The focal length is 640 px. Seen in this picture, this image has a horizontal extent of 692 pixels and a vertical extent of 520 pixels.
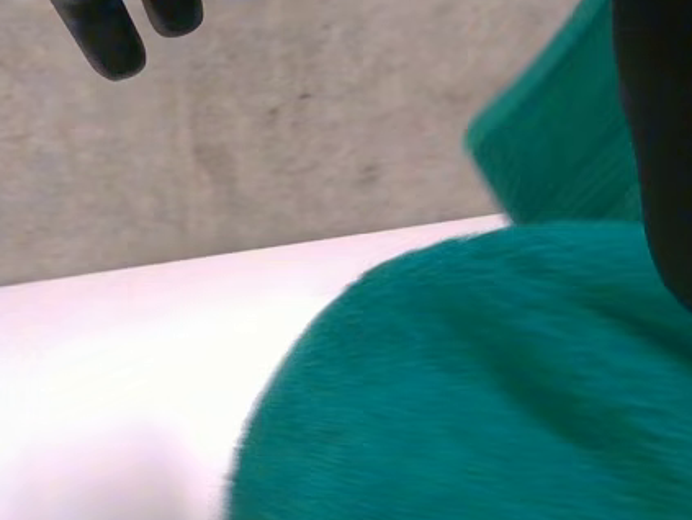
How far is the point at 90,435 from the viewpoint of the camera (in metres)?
0.397

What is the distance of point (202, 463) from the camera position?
375 millimetres

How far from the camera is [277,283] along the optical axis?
0.630m

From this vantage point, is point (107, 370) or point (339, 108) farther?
point (339, 108)

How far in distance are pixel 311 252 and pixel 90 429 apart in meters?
0.353

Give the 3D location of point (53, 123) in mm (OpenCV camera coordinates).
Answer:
(-279, -131, 611)

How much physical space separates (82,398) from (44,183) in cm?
27.6

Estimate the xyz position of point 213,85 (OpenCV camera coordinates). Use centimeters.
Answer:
(-13.7, -18.1, 65.8)

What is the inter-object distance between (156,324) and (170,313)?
24 millimetres

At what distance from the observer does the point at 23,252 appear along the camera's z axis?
634 millimetres

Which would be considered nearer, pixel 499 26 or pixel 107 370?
pixel 107 370

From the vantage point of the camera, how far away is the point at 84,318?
56.0 centimetres

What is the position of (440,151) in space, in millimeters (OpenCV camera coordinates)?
(118, -136, 788)

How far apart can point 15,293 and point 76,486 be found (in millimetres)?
323

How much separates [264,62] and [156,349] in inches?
13.01

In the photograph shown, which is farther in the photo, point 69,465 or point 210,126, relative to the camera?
point 210,126

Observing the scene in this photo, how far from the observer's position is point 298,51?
2.237ft

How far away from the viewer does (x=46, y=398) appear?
1.430 feet

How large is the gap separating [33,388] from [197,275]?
22.4cm

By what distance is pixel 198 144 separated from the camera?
0.670 m

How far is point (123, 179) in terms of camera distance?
651mm
